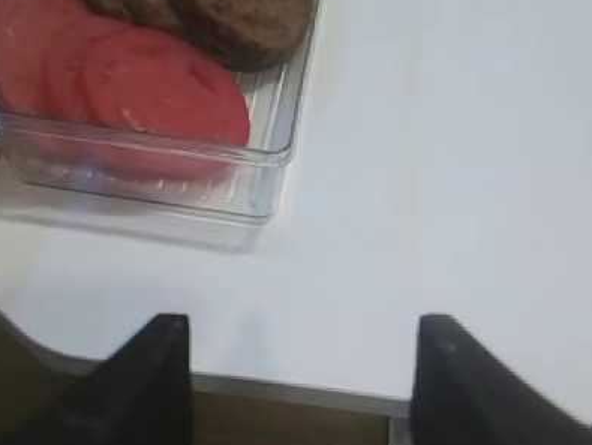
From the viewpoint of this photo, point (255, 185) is 34.7 cm away.
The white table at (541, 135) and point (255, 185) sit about 15.8 cm from each other.
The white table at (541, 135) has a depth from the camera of 38.8 cm.
